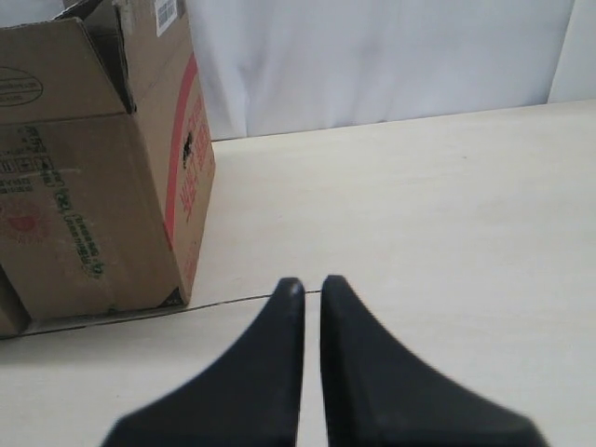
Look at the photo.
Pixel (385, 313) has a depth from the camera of 35.1 cm.
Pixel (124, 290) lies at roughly 36.2 cm from the camera.
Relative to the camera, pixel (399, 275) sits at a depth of 38.8 cm.
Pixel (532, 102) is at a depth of 68.4 cm.
